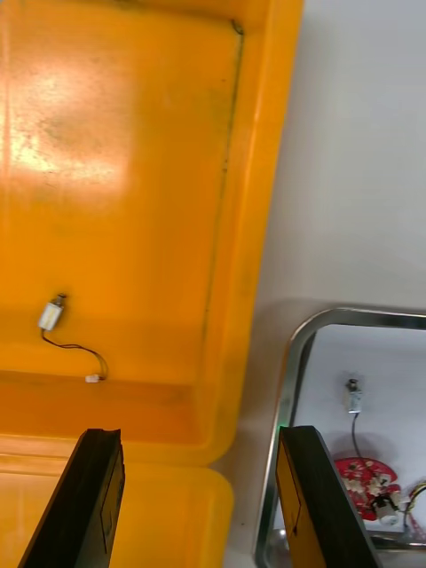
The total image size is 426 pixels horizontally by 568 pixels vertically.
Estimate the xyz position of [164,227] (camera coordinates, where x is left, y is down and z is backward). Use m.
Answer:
(0.029, -0.035, -0.257)

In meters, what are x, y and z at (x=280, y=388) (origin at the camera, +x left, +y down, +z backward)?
(-0.059, 0.087, -0.267)

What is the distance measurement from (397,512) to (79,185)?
1.330ft

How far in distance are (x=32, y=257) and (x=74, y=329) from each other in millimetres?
63

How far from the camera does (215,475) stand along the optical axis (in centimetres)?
23.1

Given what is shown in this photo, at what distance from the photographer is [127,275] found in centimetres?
26.3

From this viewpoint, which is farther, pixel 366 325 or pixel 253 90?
pixel 366 325

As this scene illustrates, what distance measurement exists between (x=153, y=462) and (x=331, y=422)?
6.34 inches

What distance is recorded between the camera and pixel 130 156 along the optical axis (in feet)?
0.801

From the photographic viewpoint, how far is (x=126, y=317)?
270 millimetres

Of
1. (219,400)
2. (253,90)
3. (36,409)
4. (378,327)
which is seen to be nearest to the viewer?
(253,90)

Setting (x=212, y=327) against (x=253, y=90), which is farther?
(x=212, y=327)

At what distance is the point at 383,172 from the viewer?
10.13 inches

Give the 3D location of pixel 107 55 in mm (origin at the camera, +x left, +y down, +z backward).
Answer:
(64, -146, -230)

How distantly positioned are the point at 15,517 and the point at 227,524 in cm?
20.0

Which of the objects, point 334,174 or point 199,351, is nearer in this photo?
point 334,174

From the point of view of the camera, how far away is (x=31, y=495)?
302 millimetres

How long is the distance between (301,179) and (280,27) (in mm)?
104

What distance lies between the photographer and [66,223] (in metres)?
0.252

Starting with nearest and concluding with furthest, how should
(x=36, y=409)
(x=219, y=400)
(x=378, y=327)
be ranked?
(x=219, y=400) → (x=36, y=409) → (x=378, y=327)

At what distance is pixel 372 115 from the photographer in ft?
0.814

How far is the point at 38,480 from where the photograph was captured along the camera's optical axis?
0.966ft

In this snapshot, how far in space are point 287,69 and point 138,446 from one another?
237 mm
